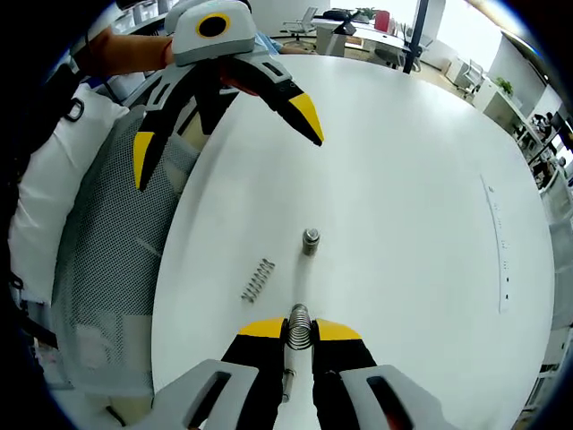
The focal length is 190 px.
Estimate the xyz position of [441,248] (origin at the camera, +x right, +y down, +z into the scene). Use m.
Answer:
(0.210, 0.027, 0.211)

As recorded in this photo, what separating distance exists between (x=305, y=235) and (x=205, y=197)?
0.169 meters

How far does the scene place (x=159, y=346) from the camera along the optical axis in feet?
0.587

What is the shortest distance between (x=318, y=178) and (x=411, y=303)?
0.675ft

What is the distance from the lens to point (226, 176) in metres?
0.261

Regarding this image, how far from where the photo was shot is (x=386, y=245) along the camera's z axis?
217 mm

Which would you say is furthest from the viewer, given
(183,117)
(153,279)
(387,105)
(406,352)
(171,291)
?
(183,117)

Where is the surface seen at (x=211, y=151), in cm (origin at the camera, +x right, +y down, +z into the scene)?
(-14.0, -13.1, 28.2)

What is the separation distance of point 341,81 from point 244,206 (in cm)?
39.8

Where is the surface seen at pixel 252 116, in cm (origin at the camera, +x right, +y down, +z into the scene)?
(-8.0, -21.2, 30.7)

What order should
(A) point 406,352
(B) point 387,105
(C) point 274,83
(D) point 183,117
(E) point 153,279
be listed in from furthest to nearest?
(D) point 183,117
(B) point 387,105
(E) point 153,279
(A) point 406,352
(C) point 274,83

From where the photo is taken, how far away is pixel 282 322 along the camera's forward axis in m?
0.098

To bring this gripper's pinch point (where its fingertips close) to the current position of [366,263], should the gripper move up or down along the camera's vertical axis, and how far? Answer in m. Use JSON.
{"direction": "up", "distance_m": 0.021}

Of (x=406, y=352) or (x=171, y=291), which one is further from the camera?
(x=171, y=291)

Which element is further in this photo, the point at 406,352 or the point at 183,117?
the point at 183,117

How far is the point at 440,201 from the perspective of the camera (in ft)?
0.772

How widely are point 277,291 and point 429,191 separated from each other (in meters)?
0.269

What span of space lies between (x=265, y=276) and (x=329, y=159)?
18.6 centimetres

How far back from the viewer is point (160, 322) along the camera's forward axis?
0.628 ft

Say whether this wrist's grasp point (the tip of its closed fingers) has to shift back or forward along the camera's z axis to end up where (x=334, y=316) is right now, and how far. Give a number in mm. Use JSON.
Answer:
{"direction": "forward", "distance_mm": 67}

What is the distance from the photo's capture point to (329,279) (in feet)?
0.680

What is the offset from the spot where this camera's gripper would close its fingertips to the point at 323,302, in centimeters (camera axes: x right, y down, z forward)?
(2.9, 2.0, 7.4)

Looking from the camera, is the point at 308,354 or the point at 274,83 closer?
the point at 274,83

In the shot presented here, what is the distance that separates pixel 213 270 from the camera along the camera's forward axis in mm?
216

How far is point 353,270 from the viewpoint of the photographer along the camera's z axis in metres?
0.210

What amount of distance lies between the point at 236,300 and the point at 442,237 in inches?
11.49

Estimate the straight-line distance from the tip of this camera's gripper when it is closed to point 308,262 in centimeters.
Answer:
9.4
